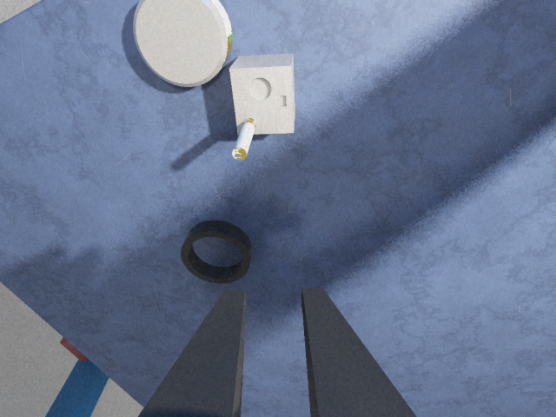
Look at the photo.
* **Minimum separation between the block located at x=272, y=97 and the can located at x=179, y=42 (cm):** 0.8
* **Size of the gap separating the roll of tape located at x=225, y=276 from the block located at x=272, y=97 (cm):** 14.9
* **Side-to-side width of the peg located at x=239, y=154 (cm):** 1.1
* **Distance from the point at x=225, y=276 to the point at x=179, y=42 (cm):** 30.7
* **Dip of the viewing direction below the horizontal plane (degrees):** 55
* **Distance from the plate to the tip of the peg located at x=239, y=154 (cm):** 6.6
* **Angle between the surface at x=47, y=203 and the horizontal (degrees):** 0
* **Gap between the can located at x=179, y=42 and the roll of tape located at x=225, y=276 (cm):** 18.2
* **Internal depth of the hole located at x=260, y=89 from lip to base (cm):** 0.6
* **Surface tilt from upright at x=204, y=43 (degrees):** 90
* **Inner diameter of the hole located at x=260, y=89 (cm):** 2.0
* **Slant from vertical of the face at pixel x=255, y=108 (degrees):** 90
